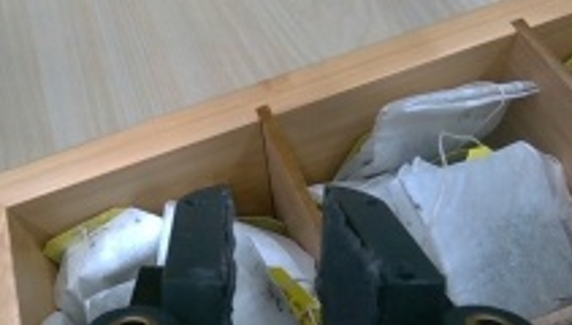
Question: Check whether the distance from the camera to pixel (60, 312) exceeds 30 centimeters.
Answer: nope

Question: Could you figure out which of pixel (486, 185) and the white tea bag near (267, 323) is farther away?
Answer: pixel (486, 185)

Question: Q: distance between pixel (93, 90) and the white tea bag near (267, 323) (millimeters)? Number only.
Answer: 183

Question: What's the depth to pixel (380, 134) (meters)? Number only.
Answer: 0.15

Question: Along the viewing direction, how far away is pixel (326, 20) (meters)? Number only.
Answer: 0.27

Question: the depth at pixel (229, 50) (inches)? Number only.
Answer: 10

